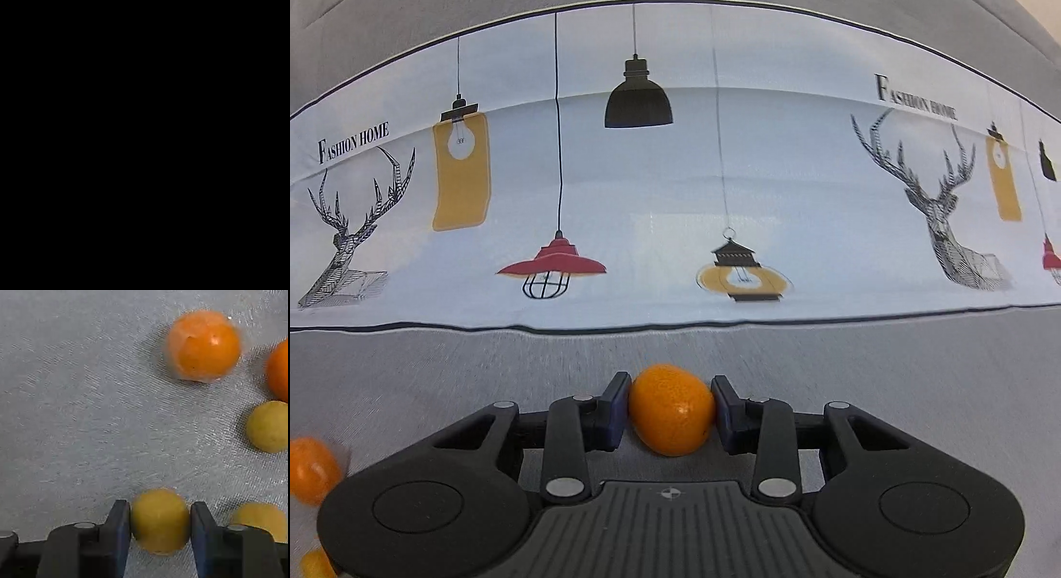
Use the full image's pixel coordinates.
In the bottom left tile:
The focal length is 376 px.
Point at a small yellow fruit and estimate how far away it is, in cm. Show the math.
Position in the image: (160, 520)
Edge pixels: (160, 488), (160, 555)
Span in pixels = 555 - 488 = 67 px
Physical span ≈ 2.6 cm
Depth = focal length · physical span / span in pixels = 376 · 2.6 / 67 = 14.6 cm
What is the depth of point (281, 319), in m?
0.209
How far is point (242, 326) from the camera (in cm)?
20.9
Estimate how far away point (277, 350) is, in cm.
18.2
